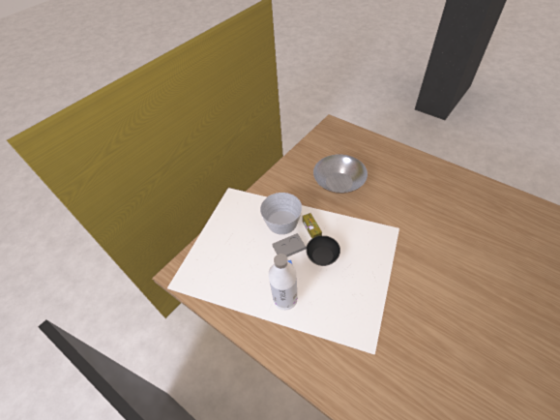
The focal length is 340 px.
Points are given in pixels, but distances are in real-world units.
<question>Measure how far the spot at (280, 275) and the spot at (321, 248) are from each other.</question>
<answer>25.6 centimeters</answer>
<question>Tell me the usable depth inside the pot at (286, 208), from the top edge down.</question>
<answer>6.6 centimeters</answer>
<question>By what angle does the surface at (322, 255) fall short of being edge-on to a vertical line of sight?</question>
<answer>90°</answer>
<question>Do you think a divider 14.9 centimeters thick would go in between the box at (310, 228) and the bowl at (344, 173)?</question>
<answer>no</answer>
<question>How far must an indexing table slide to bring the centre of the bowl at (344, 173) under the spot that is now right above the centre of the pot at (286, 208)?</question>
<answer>24.5 centimeters</answer>
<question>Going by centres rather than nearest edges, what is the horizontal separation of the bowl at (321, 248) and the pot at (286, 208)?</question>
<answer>16.8 centimeters</answer>
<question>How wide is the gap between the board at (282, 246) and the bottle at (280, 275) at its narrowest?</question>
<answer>8.5 centimeters</answer>
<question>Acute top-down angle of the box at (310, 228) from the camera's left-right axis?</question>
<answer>69°</answer>
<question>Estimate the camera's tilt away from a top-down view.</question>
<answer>40°</answer>
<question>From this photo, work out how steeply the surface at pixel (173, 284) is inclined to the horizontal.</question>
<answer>3°</answer>
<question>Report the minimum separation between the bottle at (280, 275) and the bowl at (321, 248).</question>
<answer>8.5 centimeters</answer>
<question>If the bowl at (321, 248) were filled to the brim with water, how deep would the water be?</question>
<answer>3.1 centimeters</answer>
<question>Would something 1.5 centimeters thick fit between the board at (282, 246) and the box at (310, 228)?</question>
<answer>yes</answer>
